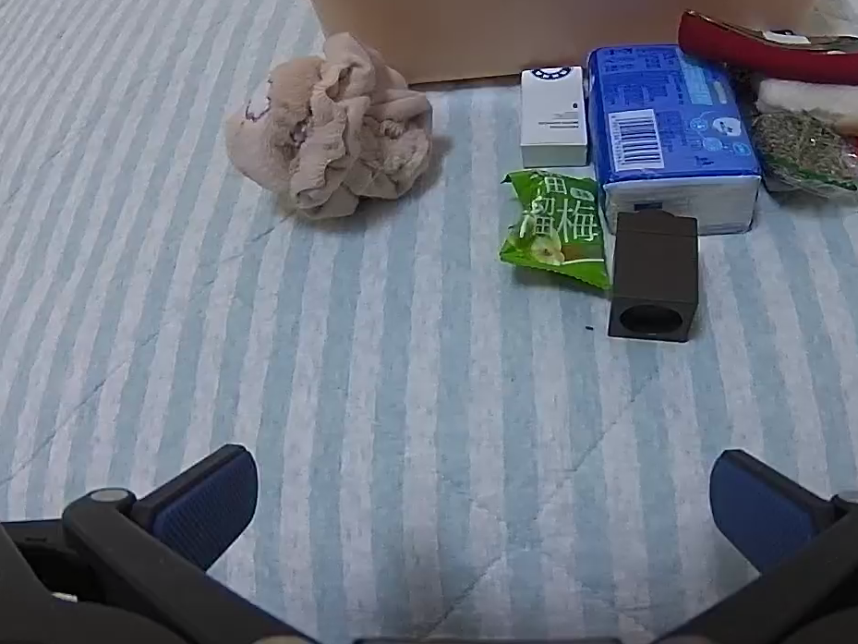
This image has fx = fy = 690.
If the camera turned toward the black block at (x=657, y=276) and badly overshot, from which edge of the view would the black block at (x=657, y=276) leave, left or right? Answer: Left.
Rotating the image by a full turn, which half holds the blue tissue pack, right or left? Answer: Right.
